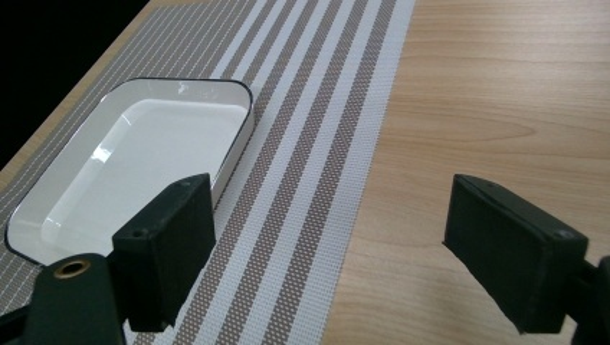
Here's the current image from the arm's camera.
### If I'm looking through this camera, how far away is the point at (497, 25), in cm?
19.7 cm

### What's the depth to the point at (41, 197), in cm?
22.2 cm

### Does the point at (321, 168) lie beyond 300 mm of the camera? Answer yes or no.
No

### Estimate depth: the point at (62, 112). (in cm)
30.3 cm

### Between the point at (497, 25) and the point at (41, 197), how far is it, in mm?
331 mm

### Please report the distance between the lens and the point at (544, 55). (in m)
0.175 m

